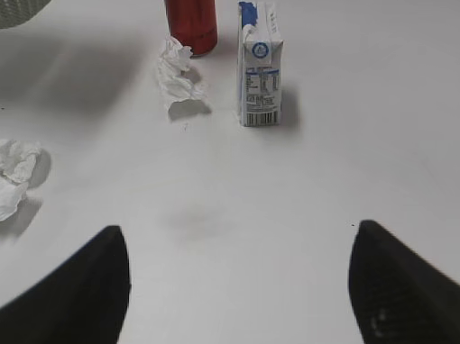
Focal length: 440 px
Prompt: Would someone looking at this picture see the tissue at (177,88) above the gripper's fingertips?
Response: yes

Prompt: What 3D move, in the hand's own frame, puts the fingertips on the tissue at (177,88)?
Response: left 6.1 cm, down 4.3 cm, forward 35.6 cm

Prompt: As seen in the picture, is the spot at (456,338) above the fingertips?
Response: no

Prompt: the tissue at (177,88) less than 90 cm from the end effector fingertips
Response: yes

